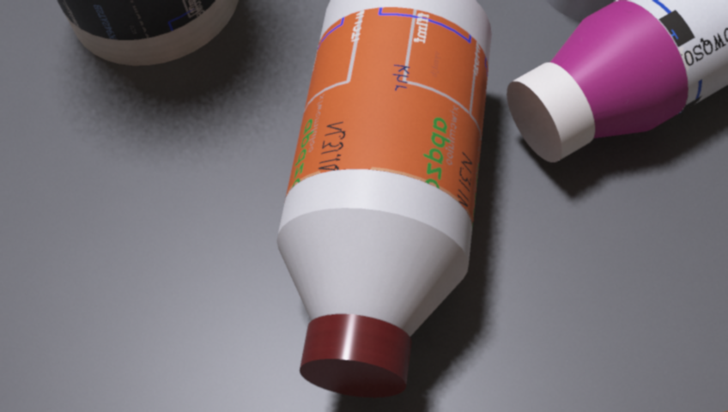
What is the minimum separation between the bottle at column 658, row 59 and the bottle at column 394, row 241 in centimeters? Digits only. 0.7
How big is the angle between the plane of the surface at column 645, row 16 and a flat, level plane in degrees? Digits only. 4
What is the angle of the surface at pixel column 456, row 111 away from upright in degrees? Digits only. 42
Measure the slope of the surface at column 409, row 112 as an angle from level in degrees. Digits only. 15
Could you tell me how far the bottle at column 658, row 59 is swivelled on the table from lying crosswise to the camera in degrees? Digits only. 31
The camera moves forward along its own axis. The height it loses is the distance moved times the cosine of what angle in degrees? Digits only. 31
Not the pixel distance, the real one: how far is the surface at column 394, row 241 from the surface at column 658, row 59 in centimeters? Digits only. 10.7
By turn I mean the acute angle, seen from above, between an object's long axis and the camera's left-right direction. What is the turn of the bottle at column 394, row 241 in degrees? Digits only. 82
